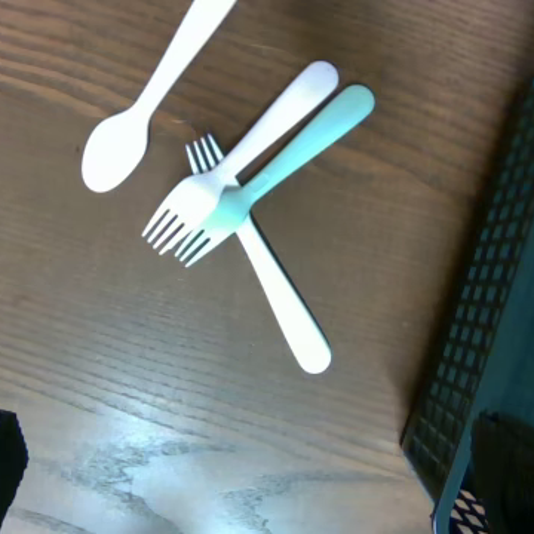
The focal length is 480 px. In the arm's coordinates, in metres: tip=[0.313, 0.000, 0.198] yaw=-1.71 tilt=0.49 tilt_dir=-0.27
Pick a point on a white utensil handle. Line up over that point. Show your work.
White utensil handle: at (300, 327)
Where the gripper would land: (216, 330)
Error right in the picture ~ 0.052 m
Error up in the picture ~ 0.002 m
Picture right, in the arm's axes = (cos(yaw), sin(yaw)) = (cos(-1.71), sin(-1.71)) = (-0.139, -0.990)
Picture up, in the arm's axes = (-sin(yaw), cos(yaw)) = (0.990, -0.139)
Move = error right * picture right + error up * picture up = 0.052 * (-0.139, -0.990) + 0.002 * (0.990, -0.139) = (-0.005, -0.052) m
Target = tip + move = (0.313, 0.000) + (-0.005, -0.052) = (0.308, -0.052) m
Distance to move = sqrt((-0.005)**2 + (-0.052)**2) = 0.052 m
Lined up already (within 0.02 m)? 0.052 >= 0.02, so no
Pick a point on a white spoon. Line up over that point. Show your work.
White spoon: at (114, 149)
Where the gripper would land: (216, 330)
Error right in the picture ~ -0.064 m
Error up in the picture ~ 0.111 m
Picture right, in the arm's axes = (cos(yaw), sin(yaw)) = (cos(-1.71), sin(-1.71)) = (-0.139, -0.990)
Picture up, in the arm's axes = (-sin(yaw), cos(yaw)) = (0.990, -0.139)
Move = error right * picture right + error up * picture up = -0.064 * (-0.139, -0.990) + 0.111 * (0.990, -0.139) = (0.119, 0.048) m
Target = tip + move = (0.313, 0.000) + (0.119, 0.048) = (0.432, 0.048) m
Distance to move = sqrt(0.119**2 + 0.048**2) = 0.128 m
Lined up already (within 0.02 m)? 0.128 >= 0.02, so no
